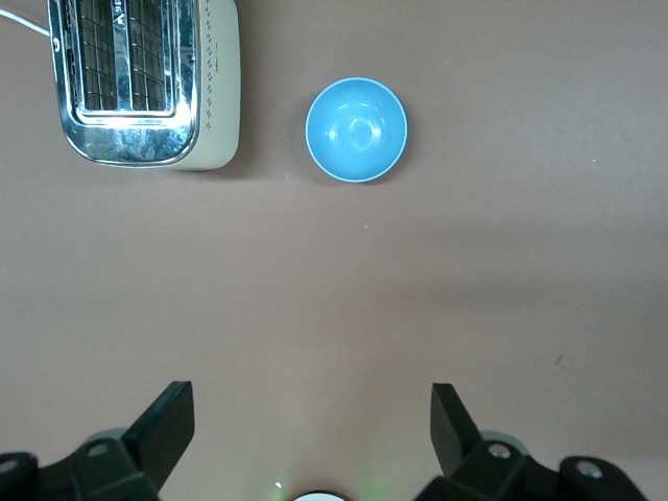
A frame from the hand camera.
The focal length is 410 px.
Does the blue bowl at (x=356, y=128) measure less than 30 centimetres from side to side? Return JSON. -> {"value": true}
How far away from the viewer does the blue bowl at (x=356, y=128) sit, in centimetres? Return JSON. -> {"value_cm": 56.9}
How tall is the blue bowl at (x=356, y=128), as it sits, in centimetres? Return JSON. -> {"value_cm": 4.6}
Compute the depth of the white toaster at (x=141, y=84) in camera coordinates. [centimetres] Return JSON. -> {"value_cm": 43.5}
